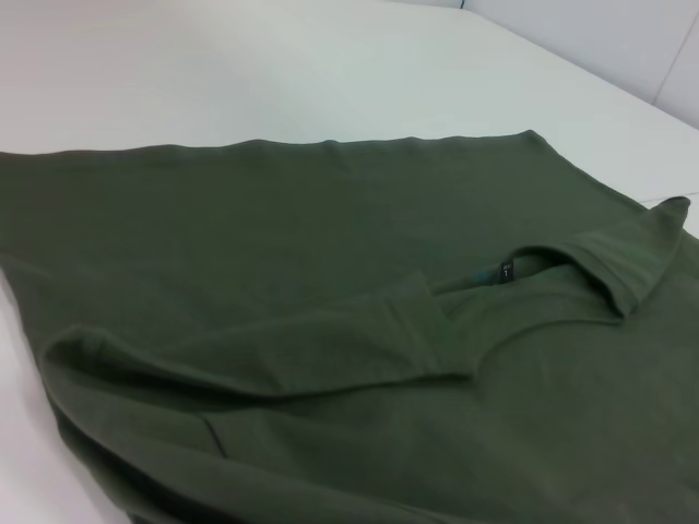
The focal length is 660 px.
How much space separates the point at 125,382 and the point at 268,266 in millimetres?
122

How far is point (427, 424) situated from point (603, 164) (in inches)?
18.26

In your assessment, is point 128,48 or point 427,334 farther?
point 128,48

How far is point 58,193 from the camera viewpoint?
1.310 ft

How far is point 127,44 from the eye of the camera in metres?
0.63

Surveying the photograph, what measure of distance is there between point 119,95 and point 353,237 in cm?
23.8

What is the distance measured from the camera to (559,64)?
0.99 m

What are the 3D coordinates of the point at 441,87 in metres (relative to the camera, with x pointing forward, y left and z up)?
(0.759, -0.113, 0.203)

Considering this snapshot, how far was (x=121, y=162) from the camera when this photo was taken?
1.475 ft

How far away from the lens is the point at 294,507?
256 millimetres

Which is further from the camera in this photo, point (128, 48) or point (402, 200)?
point (128, 48)

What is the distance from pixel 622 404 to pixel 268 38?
0.56 metres

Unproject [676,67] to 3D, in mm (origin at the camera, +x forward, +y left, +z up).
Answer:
(901, -448, 267)

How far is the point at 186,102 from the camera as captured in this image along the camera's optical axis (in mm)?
554

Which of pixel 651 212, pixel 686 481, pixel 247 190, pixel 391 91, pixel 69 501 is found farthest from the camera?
pixel 391 91

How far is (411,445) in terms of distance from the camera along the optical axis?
11.79 inches

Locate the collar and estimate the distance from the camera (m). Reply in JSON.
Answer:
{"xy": [546, 278], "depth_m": 0.451}

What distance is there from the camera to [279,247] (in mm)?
408
